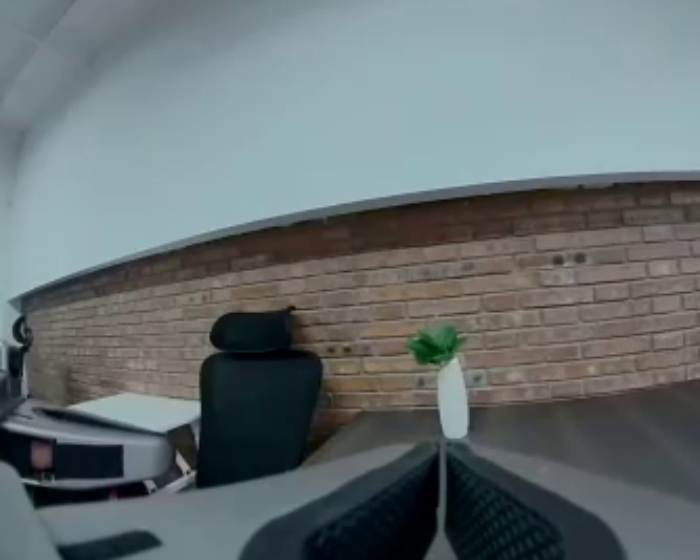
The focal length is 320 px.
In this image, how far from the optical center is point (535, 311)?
0.855 metres

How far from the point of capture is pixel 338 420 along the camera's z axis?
1115mm

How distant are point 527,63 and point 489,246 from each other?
0.612 meters

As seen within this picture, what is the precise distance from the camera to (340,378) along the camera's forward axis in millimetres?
1119

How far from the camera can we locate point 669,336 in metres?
0.658

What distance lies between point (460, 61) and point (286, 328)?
103.7cm

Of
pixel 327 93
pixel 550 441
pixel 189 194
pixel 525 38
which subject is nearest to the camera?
pixel 550 441

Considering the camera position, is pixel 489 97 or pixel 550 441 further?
pixel 489 97

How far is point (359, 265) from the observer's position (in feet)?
3.645

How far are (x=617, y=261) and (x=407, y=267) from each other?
689 millimetres

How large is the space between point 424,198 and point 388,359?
54.2cm

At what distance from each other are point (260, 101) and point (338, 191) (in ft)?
1.823

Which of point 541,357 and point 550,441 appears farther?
point 541,357

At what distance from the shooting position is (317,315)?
1.170m

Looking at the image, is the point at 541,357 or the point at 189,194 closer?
the point at 541,357

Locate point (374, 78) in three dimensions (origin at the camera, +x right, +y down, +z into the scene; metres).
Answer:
(0.052, -0.687, 0.995)

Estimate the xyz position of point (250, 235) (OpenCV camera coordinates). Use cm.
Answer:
(-40.8, -17.7, 132.2)

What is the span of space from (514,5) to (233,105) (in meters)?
1.137

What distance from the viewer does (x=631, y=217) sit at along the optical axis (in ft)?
2.406

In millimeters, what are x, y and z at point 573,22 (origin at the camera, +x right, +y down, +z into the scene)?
(679, -897, 717)

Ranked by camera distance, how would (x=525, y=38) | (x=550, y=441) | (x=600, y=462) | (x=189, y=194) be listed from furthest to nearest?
(x=189, y=194) → (x=525, y=38) → (x=550, y=441) → (x=600, y=462)

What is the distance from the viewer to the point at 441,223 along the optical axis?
999 millimetres

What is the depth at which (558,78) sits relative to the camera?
2.420 ft
